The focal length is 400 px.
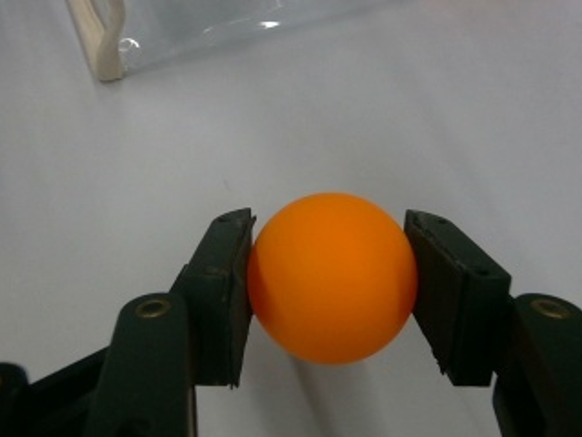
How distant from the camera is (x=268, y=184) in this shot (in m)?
0.153

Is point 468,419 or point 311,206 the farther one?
point 468,419

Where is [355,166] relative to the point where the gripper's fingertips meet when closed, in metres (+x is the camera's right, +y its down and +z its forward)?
(0.016, -0.027, 0.045)

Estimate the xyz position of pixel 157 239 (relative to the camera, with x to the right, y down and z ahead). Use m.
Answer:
(-0.048, 0.008, 0.143)

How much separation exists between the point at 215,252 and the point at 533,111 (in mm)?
164

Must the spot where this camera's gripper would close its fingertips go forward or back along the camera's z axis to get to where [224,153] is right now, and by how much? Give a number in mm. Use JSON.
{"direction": "forward", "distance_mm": 44}

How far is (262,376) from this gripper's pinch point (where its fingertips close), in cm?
5.2

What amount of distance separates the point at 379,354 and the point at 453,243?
7.2 cm

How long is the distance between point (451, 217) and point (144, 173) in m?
0.119

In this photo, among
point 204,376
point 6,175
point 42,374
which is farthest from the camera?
point 6,175

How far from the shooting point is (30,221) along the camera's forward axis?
0.471 feet

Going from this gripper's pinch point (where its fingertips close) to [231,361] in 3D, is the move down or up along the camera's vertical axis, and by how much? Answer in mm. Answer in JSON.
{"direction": "down", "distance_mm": 17}

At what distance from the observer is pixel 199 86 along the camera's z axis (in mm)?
167

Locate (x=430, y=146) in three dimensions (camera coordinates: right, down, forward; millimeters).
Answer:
(57, -30, 162)

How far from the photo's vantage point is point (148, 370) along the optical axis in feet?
0.160

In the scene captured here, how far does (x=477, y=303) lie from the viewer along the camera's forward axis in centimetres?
6.4

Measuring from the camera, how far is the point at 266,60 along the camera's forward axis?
17.3 cm

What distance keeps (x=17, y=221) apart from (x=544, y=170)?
0.674ft

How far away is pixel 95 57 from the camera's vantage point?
157 millimetres

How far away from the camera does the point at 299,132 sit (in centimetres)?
16.1

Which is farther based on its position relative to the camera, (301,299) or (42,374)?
(42,374)

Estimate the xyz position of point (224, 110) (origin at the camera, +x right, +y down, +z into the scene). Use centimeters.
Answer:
(-2.7, -4.5, 16.3)

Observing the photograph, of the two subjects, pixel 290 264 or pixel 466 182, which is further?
pixel 466 182

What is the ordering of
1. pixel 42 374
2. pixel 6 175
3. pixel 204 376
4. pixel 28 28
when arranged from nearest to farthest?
pixel 204 376, pixel 42 374, pixel 6 175, pixel 28 28

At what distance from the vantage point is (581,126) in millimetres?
169

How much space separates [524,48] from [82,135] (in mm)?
200
